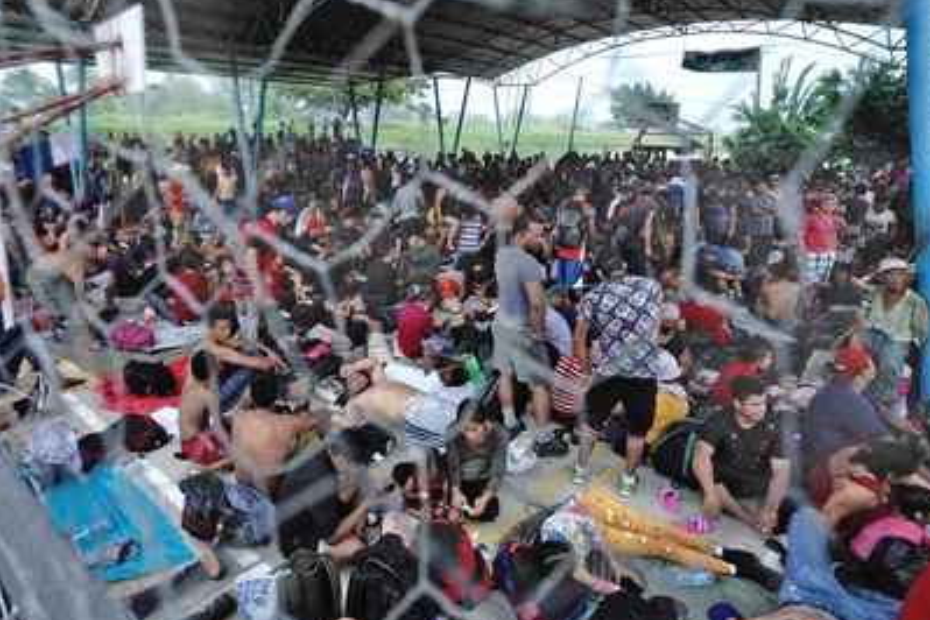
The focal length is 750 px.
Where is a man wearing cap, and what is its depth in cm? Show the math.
Position in the image: (523, 329)
Edges: (513, 203), (534, 453)
Span in pixels = sqrt((534 - 513)^2 + (453 - 203)^2) = 251 px
Physical span ≈ 160.1 cm
Distance = focal length * physical span / span in pixels = 750 * 160.1 / 251 = 478.4 cm
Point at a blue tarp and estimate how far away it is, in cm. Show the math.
Position in the image: (117, 523)
Edges: (52, 488), (187, 562)
Span in pixels = sqrt((187 - 52)^2 + (562 - 488)^2) = 154 px
Physical span ≈ 87.7 cm
Distance = focal length * physical span / span in pixels = 750 * 87.7 / 154 = 427.1 cm
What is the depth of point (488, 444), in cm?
446.1
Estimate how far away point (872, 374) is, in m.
4.536
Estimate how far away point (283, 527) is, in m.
3.975
